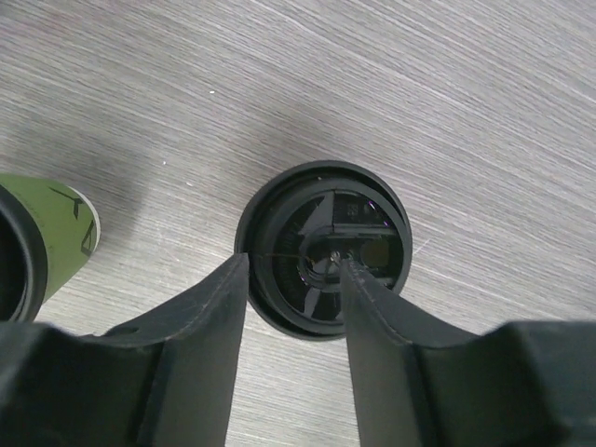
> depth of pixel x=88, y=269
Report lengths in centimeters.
approximately 25.0 centimeters
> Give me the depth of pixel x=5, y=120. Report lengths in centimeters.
approximately 22.9 centimeters
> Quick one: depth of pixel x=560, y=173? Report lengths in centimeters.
approximately 29.9 centimeters
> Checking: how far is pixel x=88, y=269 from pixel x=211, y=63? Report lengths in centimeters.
approximately 16.4 centimeters
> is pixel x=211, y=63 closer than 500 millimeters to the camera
yes
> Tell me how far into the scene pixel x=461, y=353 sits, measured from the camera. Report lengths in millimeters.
approximately 44 millimeters
